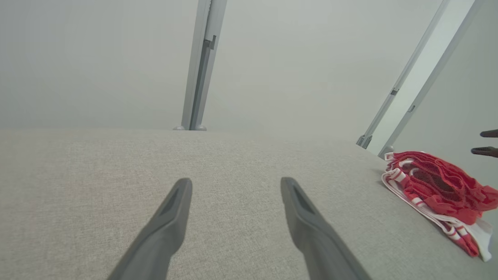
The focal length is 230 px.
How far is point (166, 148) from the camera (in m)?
0.305
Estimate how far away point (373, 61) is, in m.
0.905
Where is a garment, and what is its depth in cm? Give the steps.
Location: (440, 185)
Endpoints: (427, 219), (465, 172)
Span in pixels = √((465 − 427)² + (219 − 172)²) = 60 px
Physical span ≈ 9.1 cm
Depth = focal length × physical span / span in pixels = 230 × 9.1 / 60 = 34.9 cm
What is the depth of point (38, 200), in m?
0.179
